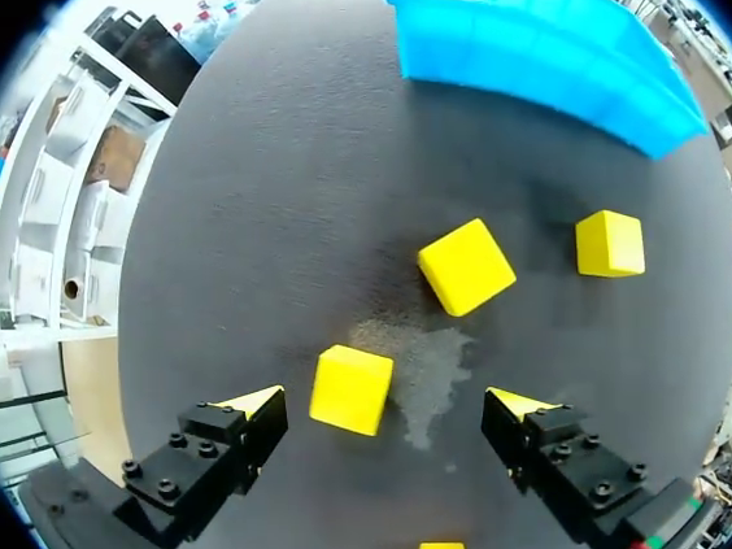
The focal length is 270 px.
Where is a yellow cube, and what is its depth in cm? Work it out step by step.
Location: (349, 387)
Opposite edges: (314, 380), (386, 399)
Apparent span = sqrt((386 - 314)**2 + (399 - 380)**2) = 74 px
Real span ~ 3.1 cm
Depth = focal length * real span / apparent span = 270 * 3.1 / 74 = 11.3 cm
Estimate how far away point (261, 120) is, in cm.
15.2
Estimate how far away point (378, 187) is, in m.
0.141
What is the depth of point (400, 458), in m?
0.132
